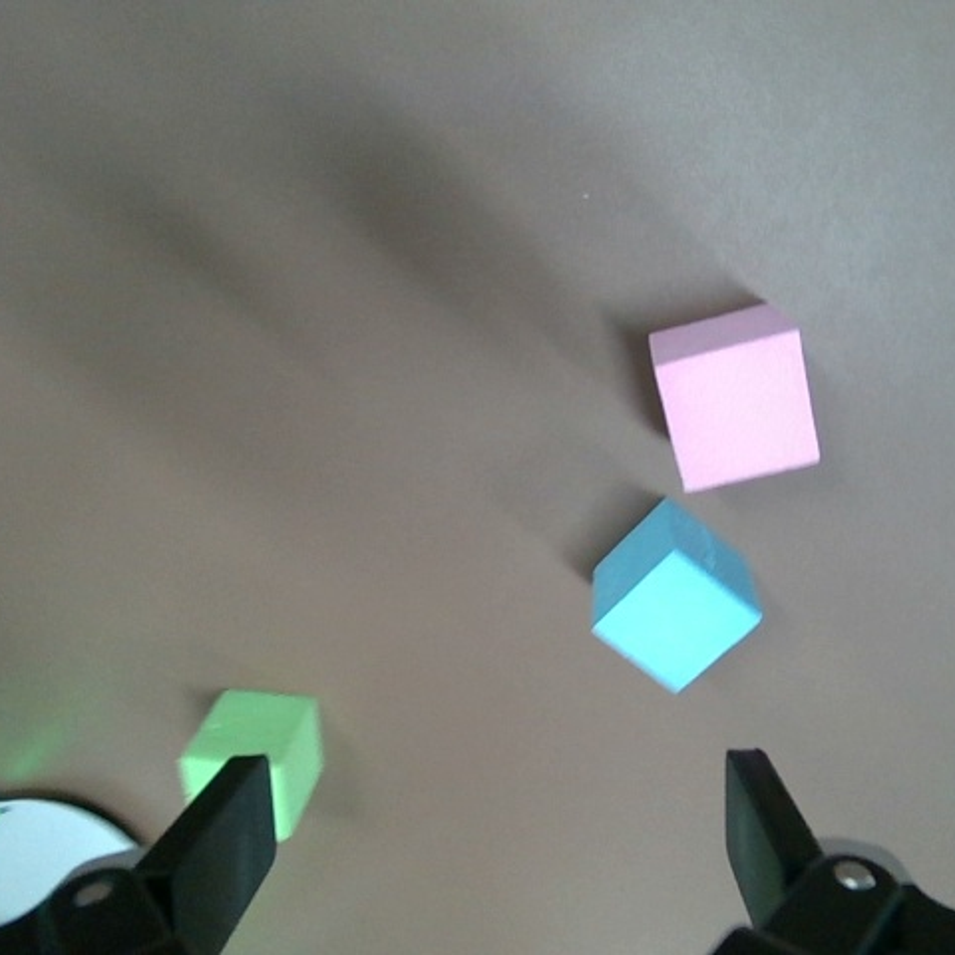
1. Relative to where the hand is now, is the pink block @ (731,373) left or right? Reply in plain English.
With the gripper as reference, the pink block @ (731,373) sits to the right.
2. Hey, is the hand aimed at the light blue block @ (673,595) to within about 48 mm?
No.
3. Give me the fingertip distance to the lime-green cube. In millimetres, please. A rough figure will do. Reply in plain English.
The distance from the fingertips to the lime-green cube is 368 mm.
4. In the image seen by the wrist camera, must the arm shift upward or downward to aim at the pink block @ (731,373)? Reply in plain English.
For the fingers to point right at the pink block @ (731,373), the wrist-cam view says move up.
